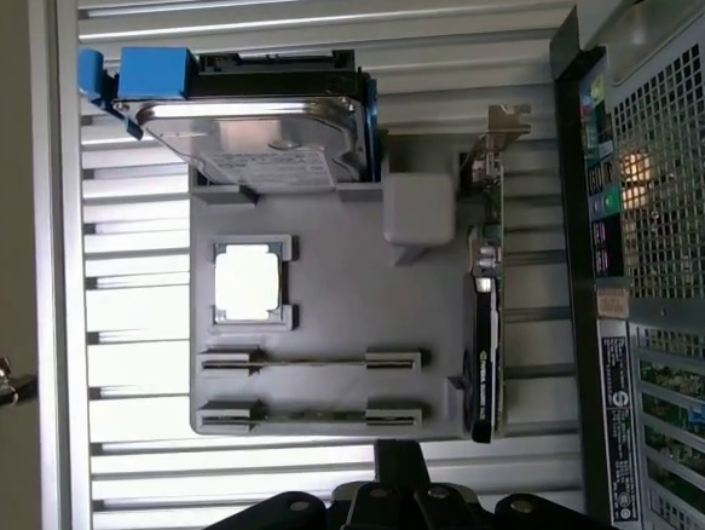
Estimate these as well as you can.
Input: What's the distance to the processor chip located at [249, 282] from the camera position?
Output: 32.0 centimeters.
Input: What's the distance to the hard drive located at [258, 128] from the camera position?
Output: 20.6 centimeters.
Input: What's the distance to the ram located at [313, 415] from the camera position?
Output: 32.3 centimeters.
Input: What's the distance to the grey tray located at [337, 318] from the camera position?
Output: 32.8 centimeters.
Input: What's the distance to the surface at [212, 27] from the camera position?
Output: 35.6 centimeters.
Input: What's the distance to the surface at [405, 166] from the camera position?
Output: 33.4 centimeters.
